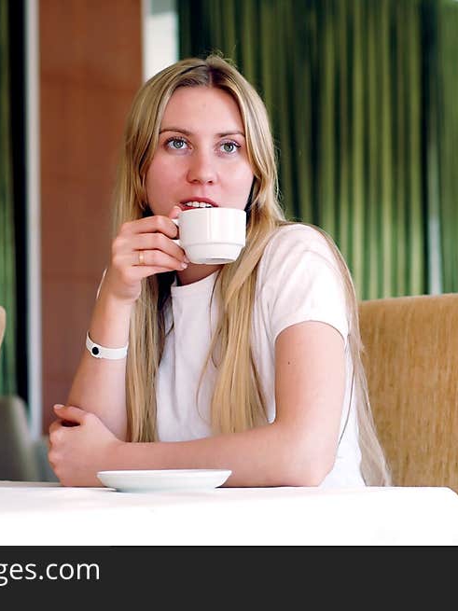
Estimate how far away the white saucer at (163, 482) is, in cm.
103.4
